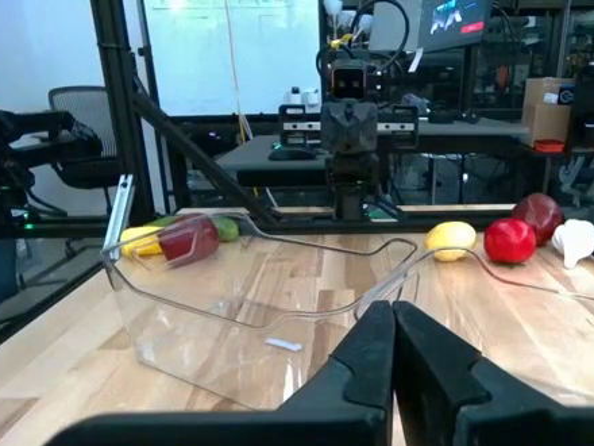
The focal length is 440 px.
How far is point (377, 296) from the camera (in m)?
0.535
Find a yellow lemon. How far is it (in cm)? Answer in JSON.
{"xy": [142, 248], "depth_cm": 64.7}
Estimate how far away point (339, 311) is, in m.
0.501
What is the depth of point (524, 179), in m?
2.856
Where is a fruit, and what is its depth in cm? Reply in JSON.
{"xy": [508, 237], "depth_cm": 60.9}
